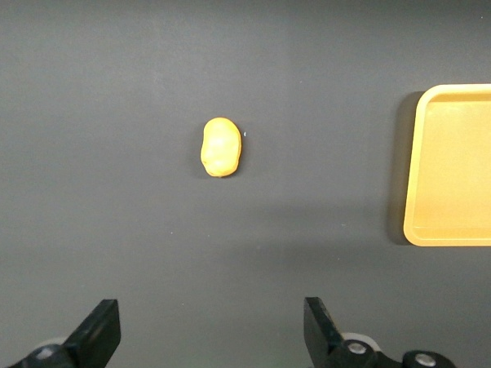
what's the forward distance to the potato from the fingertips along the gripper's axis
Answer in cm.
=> That'd be 34.3 centimetres.
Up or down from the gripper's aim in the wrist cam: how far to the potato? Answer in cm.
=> Looks like 11.4 centimetres up.
